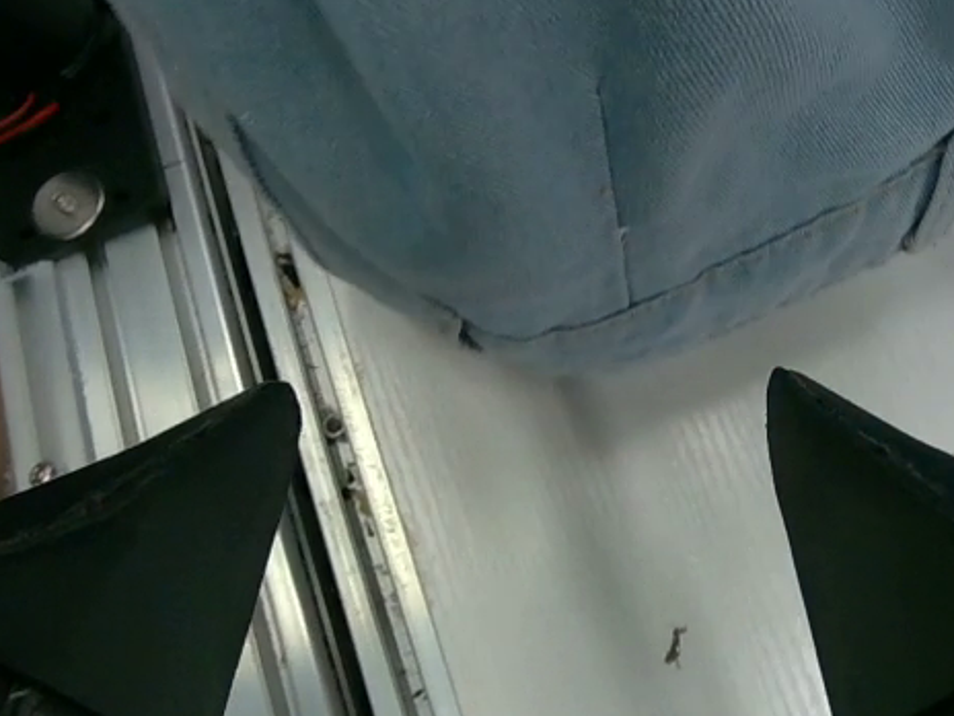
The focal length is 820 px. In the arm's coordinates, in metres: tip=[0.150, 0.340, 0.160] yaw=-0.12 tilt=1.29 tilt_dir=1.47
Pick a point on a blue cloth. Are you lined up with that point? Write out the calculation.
Blue cloth: pixel (597, 73)
Going straight down, the gripper lands at: (570, 509)
Error right in the picture ≈ 0.014 m
Error up in the picture ≈ 0.042 m
Picture right, in the arm's axes = (cos(yaw), sin(yaw)) = (cos(-0.12), sin(-0.12)) = (0.993, -0.120)
Picture up, in the arm's axes = (-sin(yaw), cos(yaw)) = (0.120, 0.993)
Move = error right × picture right + error up × picture up = 0.014 × (0.993, -0.120) + 0.042 × (0.120, 0.993) = (0.019, 0.040) m
New position = tip + move = (0.150, 0.340) + (0.019, 0.040) = (0.169, 0.380) m
Length of the move = √(0.019² + 0.040²) = 0.044 m
Lined up (within 0.02 m)? 0.044 ≥ 0.02, so no
